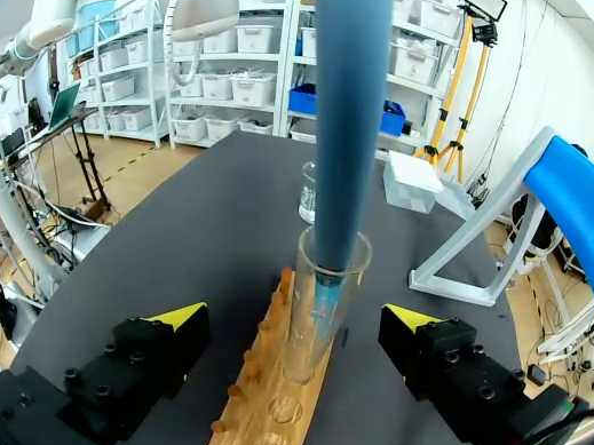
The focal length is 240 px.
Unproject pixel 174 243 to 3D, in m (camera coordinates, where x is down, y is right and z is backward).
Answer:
(0.030, -0.181, -0.325)

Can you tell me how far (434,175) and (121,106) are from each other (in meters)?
3.61

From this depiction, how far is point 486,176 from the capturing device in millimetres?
1874

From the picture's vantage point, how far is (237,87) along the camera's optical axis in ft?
5.16

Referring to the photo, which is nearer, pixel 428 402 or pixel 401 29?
pixel 428 402

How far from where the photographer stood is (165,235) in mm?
333

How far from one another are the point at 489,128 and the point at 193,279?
2.57 metres

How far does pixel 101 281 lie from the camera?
249 millimetres

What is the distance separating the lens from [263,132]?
1.86 m

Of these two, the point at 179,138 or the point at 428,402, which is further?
the point at 179,138

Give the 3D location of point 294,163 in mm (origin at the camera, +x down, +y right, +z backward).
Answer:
(-137, -5, -543)

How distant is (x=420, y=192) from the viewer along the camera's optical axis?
0.42m

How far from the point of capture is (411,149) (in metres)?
1.92

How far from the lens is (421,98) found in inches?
68.92

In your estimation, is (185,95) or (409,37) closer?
(409,37)

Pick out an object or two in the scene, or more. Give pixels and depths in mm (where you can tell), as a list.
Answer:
- beaker [310,191]
- glass test tube [322,310]
- white box [412,182]: 412 mm

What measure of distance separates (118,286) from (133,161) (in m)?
2.34

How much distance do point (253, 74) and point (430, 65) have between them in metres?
1.31
